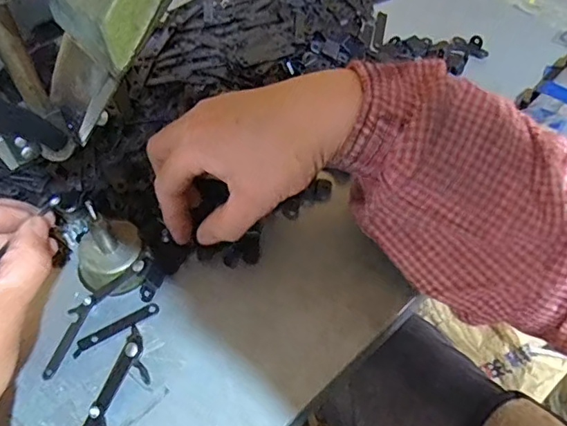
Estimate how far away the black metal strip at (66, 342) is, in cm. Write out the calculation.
Endpoints: (92, 294), (42, 378)
Actual size ~ 5.8 cm
Apparent size = sqrt((92 - 42)**2 + (378 - 294)**2) = 98 px
Focal length ~ 520 px
Depth = focal length * actual size / apparent size = 520 * 5.8 / 98 = 30.8 cm
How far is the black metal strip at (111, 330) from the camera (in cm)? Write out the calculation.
Endpoints: (74, 353), (158, 306)
Actual size ~ 5.8 cm
Apparent size = sqrt((158 - 74)**2 + (353 - 306)**2) = 96 px
Depth = focal length * actual size / apparent size = 520 * 5.8 / 96 = 31.4 cm
